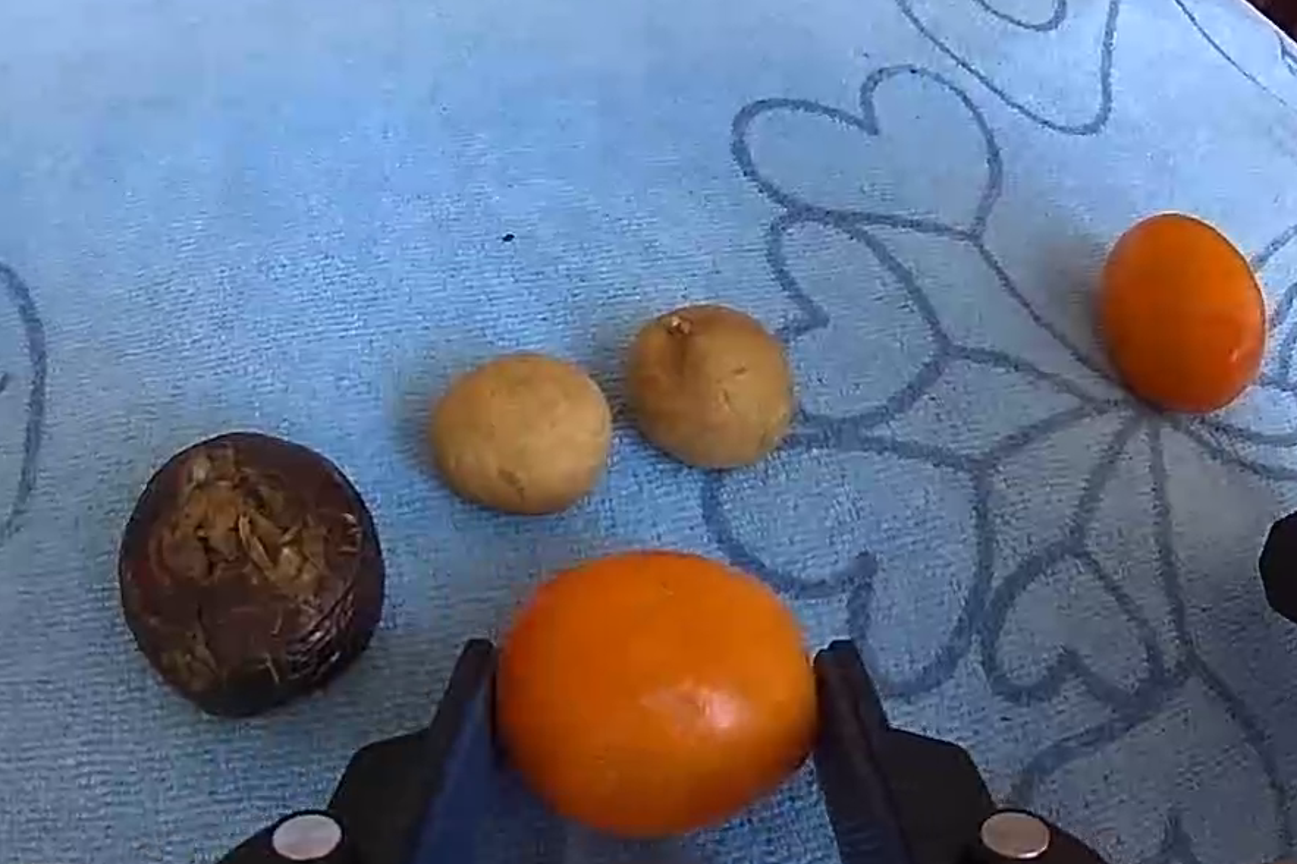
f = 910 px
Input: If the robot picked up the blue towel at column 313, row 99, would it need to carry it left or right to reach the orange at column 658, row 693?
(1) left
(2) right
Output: (2)
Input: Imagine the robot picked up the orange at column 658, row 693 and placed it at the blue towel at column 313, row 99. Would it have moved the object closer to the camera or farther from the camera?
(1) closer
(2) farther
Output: (2)
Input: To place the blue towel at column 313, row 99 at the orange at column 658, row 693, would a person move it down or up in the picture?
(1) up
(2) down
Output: (2)
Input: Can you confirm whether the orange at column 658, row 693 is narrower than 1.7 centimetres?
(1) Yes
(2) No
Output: (2)
